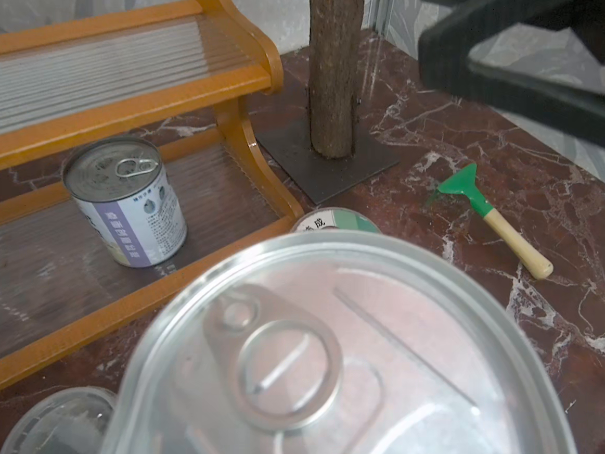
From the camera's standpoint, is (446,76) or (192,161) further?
(192,161)

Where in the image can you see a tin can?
[322,405]

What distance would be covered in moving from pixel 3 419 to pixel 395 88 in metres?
0.616

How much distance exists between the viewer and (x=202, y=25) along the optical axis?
350 millimetres

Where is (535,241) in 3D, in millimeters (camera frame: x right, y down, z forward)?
(284, 17, 401)

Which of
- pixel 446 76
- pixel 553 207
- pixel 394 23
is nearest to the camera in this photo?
pixel 446 76

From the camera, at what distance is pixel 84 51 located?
0.312 metres

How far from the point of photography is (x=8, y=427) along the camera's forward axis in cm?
27.7

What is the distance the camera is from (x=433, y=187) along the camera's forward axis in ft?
1.482

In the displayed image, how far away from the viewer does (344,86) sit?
409mm

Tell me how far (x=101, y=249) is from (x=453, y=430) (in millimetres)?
385

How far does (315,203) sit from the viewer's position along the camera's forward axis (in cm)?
42.7

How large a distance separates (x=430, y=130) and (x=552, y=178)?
183mm

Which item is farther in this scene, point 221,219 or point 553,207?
point 553,207

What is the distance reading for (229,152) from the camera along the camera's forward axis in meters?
0.471

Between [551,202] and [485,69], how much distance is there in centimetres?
43.1

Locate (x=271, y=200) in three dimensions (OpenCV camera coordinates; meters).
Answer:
(-0.033, -0.026, 0.409)

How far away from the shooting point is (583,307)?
34.5 cm
